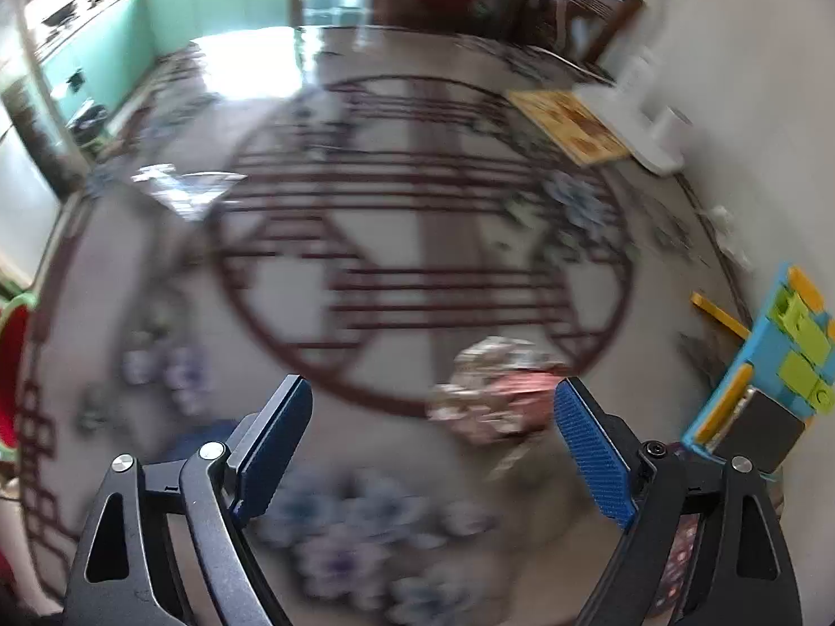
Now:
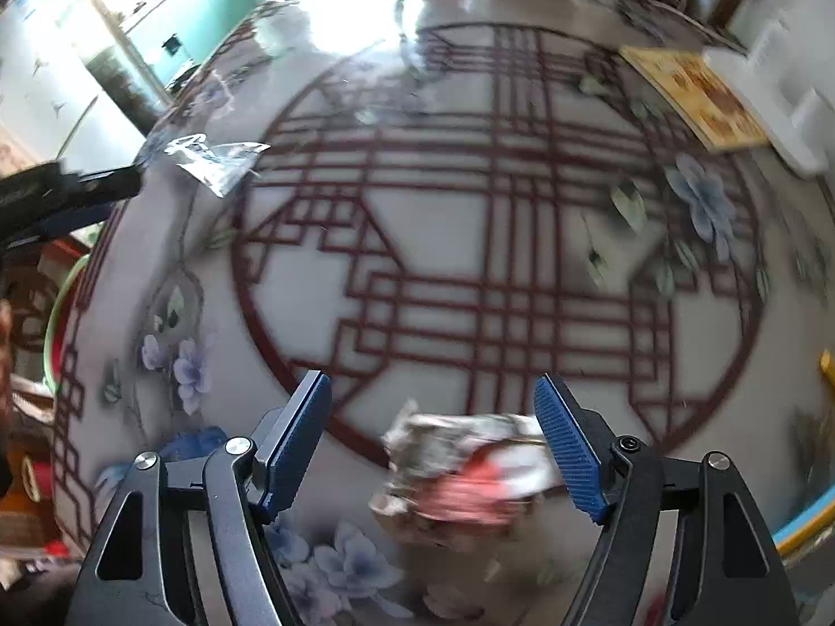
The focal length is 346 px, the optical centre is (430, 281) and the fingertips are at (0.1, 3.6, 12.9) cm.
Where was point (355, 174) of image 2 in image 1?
[315, 199]
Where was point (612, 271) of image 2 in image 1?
[516, 254]
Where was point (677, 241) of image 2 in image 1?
[558, 230]
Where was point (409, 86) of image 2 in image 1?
[347, 131]
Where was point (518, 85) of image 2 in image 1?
[430, 127]
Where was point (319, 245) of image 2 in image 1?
[296, 254]
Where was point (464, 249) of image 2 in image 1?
[411, 248]
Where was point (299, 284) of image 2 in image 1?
[286, 285]
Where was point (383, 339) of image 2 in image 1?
[365, 316]
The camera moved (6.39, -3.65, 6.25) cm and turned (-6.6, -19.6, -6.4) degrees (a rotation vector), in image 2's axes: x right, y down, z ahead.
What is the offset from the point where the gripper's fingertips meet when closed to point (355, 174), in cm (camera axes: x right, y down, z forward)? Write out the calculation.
Same point in image 1: (315, 199)
Lens distortion: small
Without the rotation = (315, 199) rotated by (6.6, 19.6, 6.4) degrees = (447, 155)
Shift in x = 447 - 355 = 92 px
Pixels from centre = 447 - 430 = 17 px
Depth = (focal length × move right - pixels from centre × move ahead) / shift = (346 × 6.39 - 17 × 6.25) / 92 = (2210.94 - 106.25) / 92 = 2104.69 / 92 = 22.9 cm
Right of the camera ≈ -5.3 cm
Down from the camera ≈ -7.4 cm
Offset = (right, down, depth) - fingertips = (-5.3, -7.4, 22.9) - (0.1, 3.6, 12.9) = (-5.4, -11.0, 10.0) cm
Would the fingertips close on that exact spot? no
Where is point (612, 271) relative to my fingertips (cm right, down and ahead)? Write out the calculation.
Same point in image 1: (516, 254)
Lens distortion: too large to triangulate
Depth by eye ≈ 19.1 cm
Right of the camera ≈ 11.2 cm
Down from the camera ≈ -0.6 cm
Offset = (right, down, depth) - fingertips = (11.2, -0.6, 19.1) - (0.1, 3.6, 12.9) = (11.1, -4.2, 6.2) cm
Would the fingertips close on that exact spot? no
